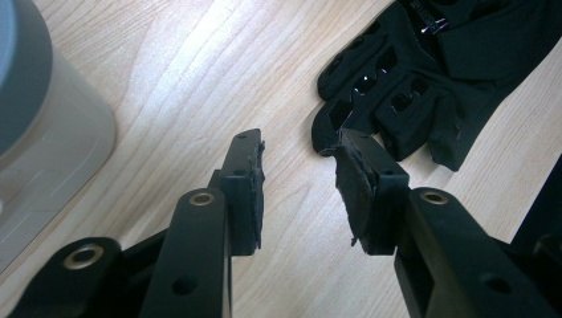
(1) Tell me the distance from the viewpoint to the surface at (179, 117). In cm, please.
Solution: I'd estimate 16.6 centimetres.
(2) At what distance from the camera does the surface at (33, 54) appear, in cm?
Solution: It's 7.8 centimetres away.
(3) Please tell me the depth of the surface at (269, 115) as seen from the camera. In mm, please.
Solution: Close to 174 millimetres.
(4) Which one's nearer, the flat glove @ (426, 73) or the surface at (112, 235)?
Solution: The surface at (112, 235), I think.
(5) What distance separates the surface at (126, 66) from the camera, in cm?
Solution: Approximately 16.6 centimetres.
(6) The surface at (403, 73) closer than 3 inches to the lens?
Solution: No
